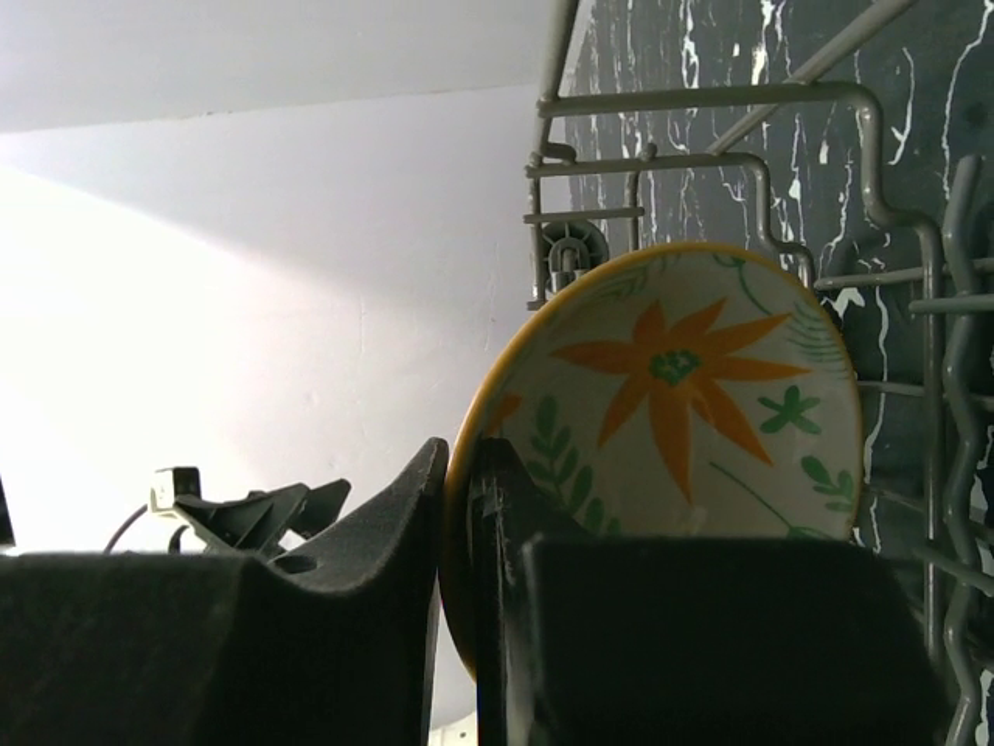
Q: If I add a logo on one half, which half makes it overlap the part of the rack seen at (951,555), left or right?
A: right
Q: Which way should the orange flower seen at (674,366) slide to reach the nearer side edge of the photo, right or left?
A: right
